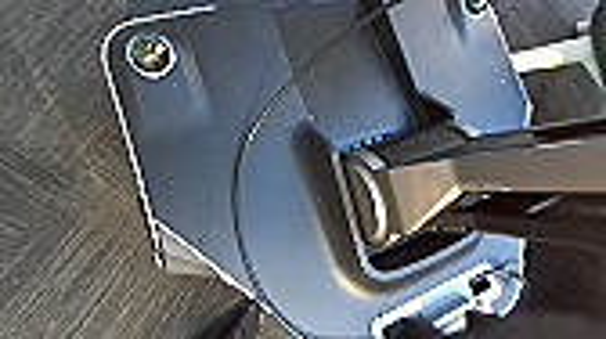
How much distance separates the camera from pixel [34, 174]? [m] 0.588 m
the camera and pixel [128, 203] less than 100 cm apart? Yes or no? yes
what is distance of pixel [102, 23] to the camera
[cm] 64.8 cm
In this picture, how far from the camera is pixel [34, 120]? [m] 0.597 m
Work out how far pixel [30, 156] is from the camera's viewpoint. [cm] 58.9 cm
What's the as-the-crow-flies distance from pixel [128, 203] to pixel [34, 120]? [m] 0.224 m
